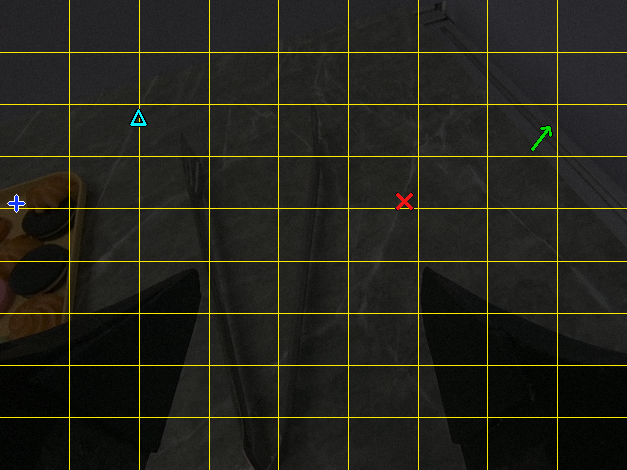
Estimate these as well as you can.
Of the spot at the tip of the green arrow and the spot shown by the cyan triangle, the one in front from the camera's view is the spot at the tip of the green arrow.
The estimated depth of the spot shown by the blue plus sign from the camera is 36.6 cm.
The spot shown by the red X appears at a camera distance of 30.3 cm.
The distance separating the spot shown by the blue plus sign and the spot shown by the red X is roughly 36.4 cm.
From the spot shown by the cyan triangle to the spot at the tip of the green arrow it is 41.5 cm.
